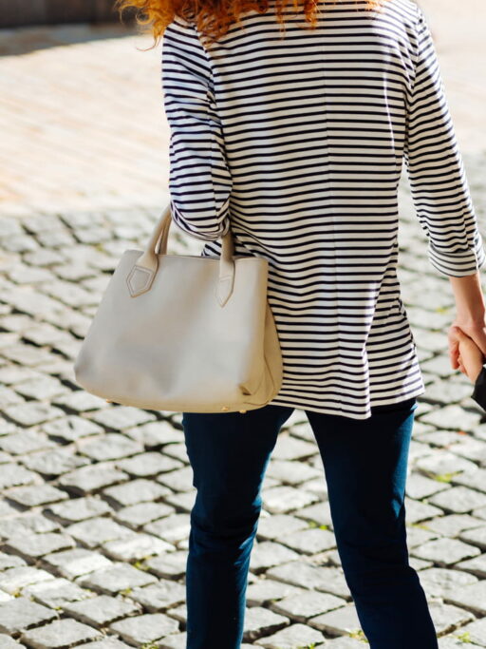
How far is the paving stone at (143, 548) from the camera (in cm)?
797.7
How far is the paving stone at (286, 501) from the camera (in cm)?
875.0
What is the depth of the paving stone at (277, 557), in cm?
795.9
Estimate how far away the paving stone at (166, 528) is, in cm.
825.8
